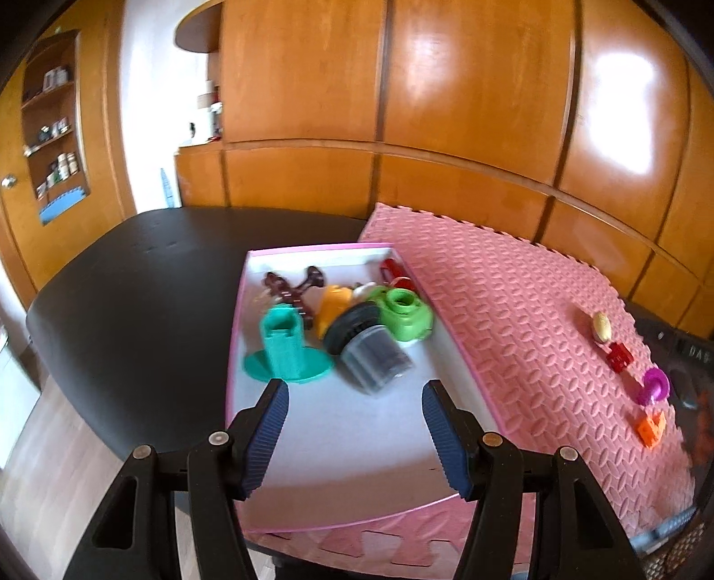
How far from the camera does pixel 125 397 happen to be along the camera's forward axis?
0.681 feet

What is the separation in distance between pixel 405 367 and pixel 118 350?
0.357 meters

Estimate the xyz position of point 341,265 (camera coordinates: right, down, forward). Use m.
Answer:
(-0.020, -0.031, 0.356)

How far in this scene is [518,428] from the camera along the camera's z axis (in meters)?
0.194

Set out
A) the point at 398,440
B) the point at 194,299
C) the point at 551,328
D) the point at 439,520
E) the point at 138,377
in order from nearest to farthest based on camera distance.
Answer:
the point at 439,520 → the point at 398,440 → the point at 138,377 → the point at 551,328 → the point at 194,299

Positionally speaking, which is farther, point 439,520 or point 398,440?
point 398,440

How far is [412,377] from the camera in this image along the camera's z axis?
231mm

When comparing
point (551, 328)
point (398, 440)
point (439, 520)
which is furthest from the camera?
point (551, 328)

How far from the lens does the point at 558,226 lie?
19.24 inches

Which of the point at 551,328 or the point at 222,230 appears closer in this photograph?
the point at 551,328

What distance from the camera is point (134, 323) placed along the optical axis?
298 millimetres

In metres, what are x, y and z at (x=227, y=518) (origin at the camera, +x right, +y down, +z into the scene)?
(-0.029, 0.049, 0.040)

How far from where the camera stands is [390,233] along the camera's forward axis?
1.498ft

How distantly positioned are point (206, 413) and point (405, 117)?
562 millimetres

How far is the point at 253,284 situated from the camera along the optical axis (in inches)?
12.05

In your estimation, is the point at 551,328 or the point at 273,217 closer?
the point at 551,328

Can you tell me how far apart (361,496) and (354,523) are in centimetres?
2.3

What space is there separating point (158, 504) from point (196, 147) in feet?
2.746

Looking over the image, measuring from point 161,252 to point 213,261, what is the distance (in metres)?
0.162

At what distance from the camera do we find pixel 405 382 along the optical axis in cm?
22.5

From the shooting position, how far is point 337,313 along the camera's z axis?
250 mm

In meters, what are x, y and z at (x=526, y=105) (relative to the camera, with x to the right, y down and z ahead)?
(0.323, -0.363, 0.369)

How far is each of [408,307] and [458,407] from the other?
0.326 ft
